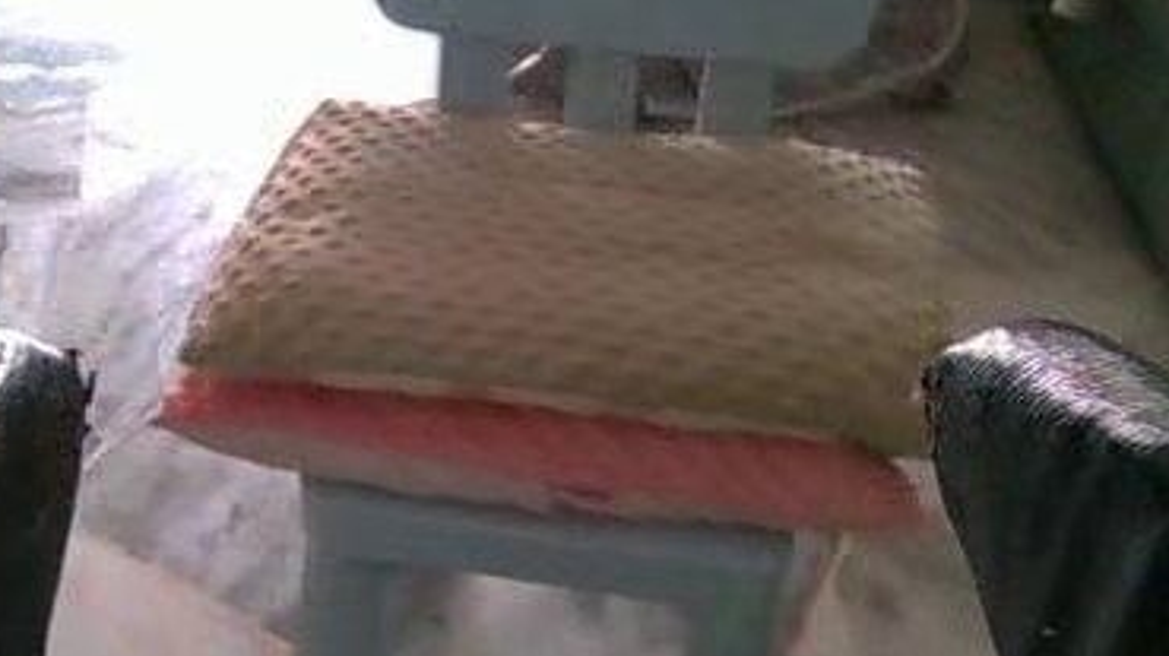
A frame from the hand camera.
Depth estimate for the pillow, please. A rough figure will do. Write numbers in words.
Seven hundred fifty-eight millimetres

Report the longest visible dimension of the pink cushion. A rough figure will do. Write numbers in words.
Four hundred twenty-seven millimetres

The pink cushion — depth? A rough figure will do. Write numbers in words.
Seven hundred eighteen millimetres

